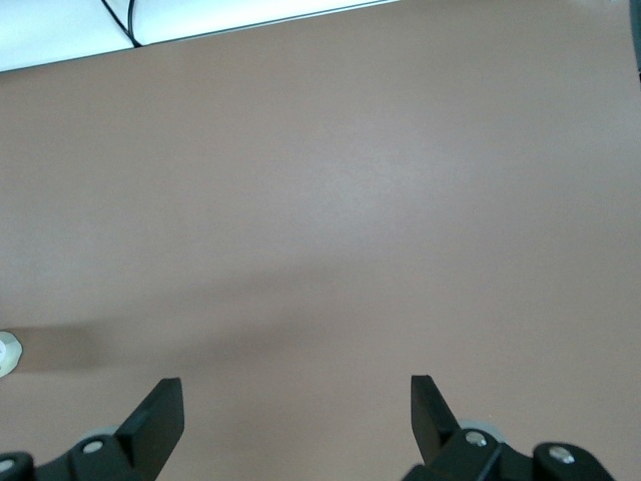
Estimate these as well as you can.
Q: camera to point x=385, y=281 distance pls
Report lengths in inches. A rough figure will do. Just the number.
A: 25
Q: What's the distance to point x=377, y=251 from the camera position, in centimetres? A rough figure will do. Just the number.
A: 63
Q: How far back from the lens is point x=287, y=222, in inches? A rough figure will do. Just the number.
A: 25
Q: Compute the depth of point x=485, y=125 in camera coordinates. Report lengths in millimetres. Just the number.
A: 623
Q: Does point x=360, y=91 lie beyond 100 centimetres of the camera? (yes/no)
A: No.
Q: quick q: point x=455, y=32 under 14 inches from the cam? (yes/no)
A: No.
